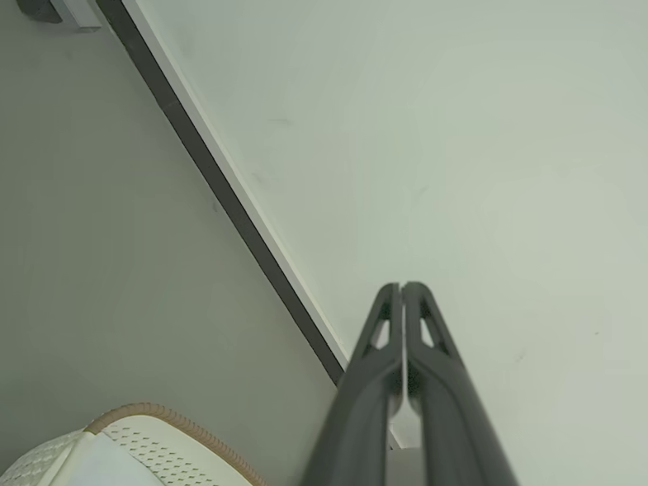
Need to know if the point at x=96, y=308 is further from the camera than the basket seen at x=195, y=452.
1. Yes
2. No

1

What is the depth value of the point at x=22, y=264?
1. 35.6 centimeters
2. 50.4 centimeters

2

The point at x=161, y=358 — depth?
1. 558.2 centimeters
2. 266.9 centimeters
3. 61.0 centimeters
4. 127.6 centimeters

3

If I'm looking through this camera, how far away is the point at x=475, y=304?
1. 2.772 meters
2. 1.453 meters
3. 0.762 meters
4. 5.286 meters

3

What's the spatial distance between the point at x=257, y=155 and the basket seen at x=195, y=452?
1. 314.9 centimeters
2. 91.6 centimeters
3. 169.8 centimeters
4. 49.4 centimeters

4

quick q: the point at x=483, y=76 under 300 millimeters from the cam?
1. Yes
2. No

2

